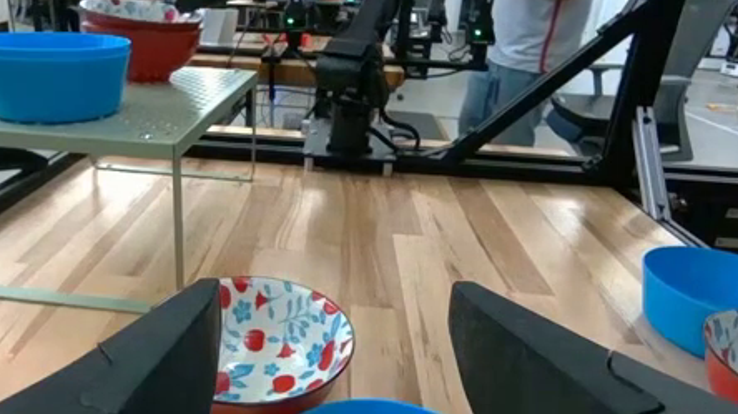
### The carried blue bowl seen at (x=57, y=85) lands on which side, right or left, if the image is flipped top-to-bottom?
left

### Say someone nudges the carried blue bowl seen at (x=57, y=85) straight away from the middle of the picture. Would it slide right or left?
left

